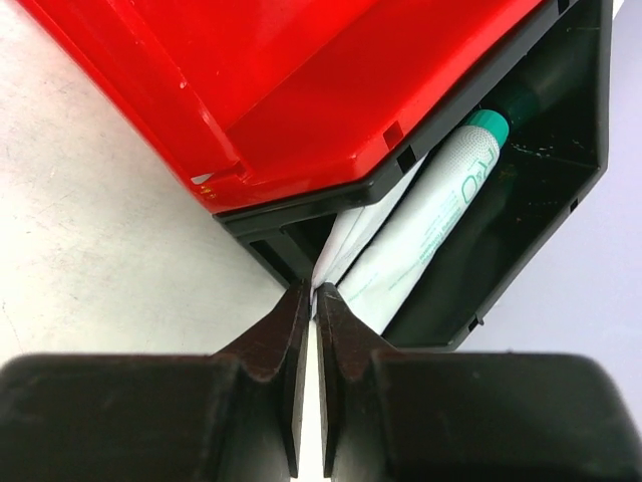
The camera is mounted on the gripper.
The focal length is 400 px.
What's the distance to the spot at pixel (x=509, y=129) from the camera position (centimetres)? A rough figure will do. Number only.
24
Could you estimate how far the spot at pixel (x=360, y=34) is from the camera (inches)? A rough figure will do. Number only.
7
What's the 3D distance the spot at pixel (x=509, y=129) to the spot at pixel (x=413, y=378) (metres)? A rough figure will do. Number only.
0.25
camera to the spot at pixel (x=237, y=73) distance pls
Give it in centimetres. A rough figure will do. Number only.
16
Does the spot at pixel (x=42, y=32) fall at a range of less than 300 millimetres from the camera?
yes
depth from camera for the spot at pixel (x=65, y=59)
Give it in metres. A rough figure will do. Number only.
0.13
